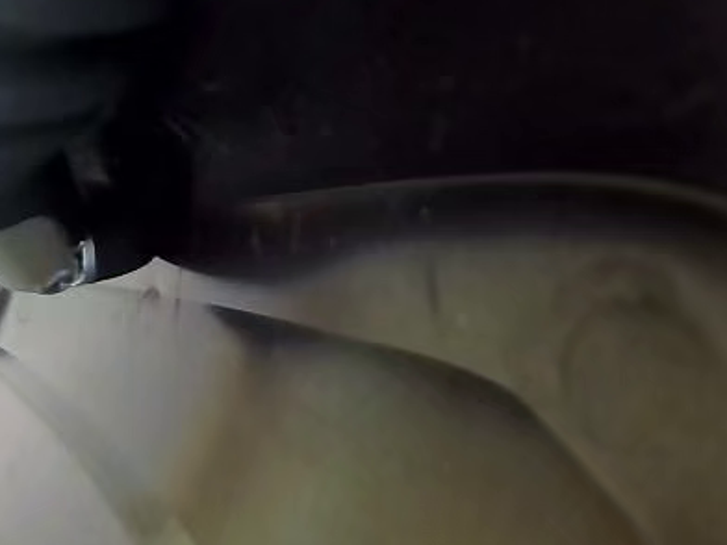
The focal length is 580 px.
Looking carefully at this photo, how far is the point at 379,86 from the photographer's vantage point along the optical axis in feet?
0.26

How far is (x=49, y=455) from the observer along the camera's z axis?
4.44 inches

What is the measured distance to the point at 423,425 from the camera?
0.246 ft

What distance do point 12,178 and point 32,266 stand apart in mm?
18

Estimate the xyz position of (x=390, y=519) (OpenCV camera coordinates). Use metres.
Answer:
(0.003, 0.030, 0.073)

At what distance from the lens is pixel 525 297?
0.07 m

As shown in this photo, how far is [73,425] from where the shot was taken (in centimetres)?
11.3

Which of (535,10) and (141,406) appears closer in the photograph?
(535,10)

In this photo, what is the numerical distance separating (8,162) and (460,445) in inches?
2.63

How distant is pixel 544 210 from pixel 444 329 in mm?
19

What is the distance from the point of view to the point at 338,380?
83mm

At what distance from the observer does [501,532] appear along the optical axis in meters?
0.07

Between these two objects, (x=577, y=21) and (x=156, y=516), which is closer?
(x=577, y=21)

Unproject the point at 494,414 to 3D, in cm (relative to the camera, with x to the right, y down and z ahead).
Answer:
(1.5, 1.7, 7.3)

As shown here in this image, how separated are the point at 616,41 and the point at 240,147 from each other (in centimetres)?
5.3

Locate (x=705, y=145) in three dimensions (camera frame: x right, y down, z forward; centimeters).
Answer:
(3.3, -1.2, 6.3)

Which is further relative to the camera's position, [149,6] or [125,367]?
[125,367]

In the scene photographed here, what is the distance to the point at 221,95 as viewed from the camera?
0.09m

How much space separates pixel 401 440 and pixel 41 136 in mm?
59

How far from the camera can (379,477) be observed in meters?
0.07

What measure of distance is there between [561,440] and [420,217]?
1.22 inches
